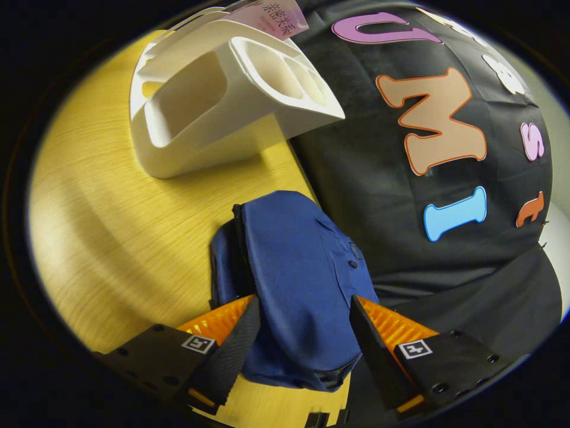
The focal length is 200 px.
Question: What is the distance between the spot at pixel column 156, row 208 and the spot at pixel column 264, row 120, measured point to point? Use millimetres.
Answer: 119 mm

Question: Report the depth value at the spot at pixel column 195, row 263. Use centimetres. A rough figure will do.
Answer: 16 cm

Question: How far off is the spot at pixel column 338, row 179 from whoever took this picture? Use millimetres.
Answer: 593 mm

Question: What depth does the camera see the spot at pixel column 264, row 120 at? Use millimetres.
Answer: 126 mm

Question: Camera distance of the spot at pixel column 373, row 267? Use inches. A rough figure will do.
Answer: 28 in

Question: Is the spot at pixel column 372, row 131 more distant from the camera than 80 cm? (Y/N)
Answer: N

